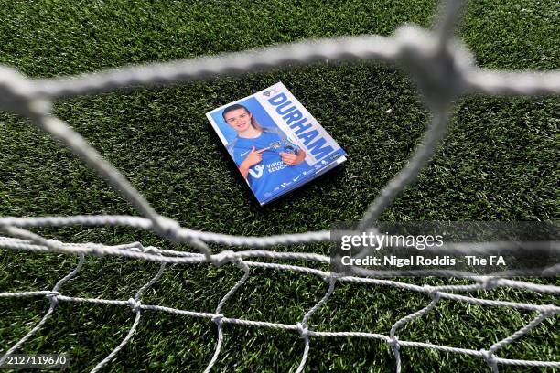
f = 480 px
<question>What's the depth of the programme cover near (275,141) in this frame?
A) 248.1 cm
B) 137.6 cm
C) 447.3 cm
D) 76.4 cm</question>
<answer>D</answer>
<question>Of the point at (164,313) and the point at (295,137), which has the smaller depth?
A) the point at (295,137)
B) the point at (164,313)</question>
<answer>B</answer>
<question>Distance of the point at (301,300) from the lens?
A) 19.7 cm
B) 10.7 cm
C) 36.2 cm
D) 66.7 cm</question>
<answer>D</answer>
<question>In this picture, how far from the camera is the point at (252,304)?
A) 106.0 cm
B) 66.6 cm</question>
<answer>B</answer>
